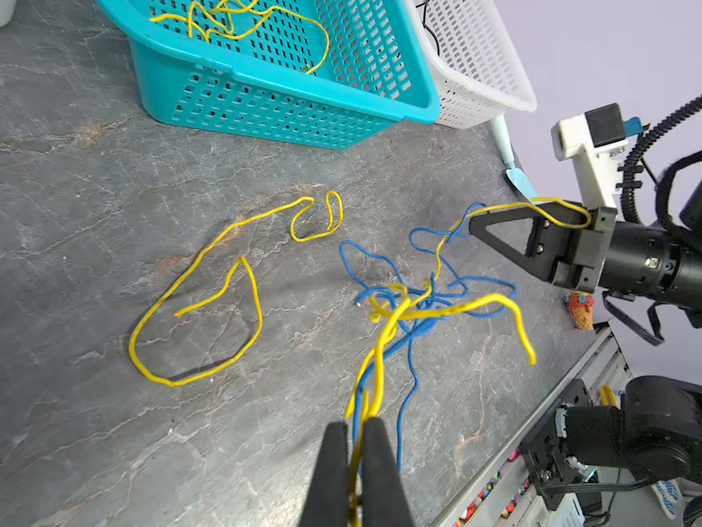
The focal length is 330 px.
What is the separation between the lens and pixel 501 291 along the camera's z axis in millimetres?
468

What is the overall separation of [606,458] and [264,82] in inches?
19.32

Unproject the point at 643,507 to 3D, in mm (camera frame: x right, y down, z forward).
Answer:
(428, 334, 508)

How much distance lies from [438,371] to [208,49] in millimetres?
319

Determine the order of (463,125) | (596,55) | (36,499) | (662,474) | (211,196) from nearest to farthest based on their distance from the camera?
(36,499) < (211,196) < (662,474) < (463,125) < (596,55)

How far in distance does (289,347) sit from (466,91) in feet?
1.124

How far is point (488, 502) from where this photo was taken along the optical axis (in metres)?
0.339

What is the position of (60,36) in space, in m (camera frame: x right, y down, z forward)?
(-0.208, -0.152, 0.233)

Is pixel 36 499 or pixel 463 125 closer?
pixel 36 499

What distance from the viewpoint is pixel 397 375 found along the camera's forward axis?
318 mm

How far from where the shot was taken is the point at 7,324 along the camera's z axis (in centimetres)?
17.6

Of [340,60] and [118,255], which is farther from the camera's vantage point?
[340,60]

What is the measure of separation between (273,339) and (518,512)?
0.315 m

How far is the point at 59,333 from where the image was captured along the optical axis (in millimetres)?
187

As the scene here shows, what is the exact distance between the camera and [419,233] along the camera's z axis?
0.402m

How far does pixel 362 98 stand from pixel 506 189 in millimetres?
428

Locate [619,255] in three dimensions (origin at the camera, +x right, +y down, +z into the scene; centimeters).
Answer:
(21.3, -0.7, 26.9)

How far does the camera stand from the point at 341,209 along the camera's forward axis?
339mm

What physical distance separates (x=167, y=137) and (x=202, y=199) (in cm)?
5.3

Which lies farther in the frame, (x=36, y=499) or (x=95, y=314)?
(x=95, y=314)

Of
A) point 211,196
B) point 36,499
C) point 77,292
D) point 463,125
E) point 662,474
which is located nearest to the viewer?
point 36,499

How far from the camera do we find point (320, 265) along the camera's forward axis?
30.4 cm

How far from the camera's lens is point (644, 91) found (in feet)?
1.846
